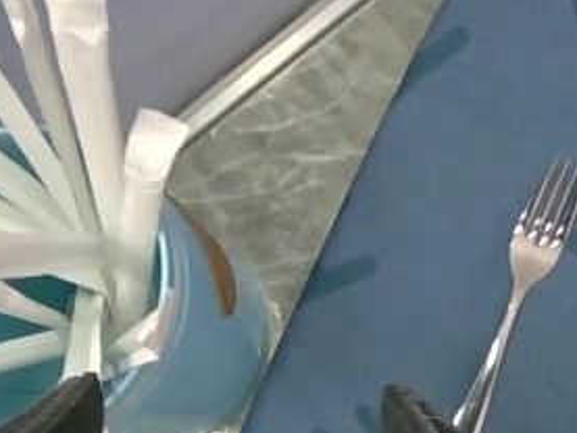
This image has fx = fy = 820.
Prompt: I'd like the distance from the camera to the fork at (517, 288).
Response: About 373 mm

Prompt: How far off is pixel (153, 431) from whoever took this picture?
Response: About 306 mm

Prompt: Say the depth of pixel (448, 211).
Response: About 385 mm

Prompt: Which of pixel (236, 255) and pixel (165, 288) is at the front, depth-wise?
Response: Pixel (165, 288)

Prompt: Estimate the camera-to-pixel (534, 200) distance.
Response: About 381 mm

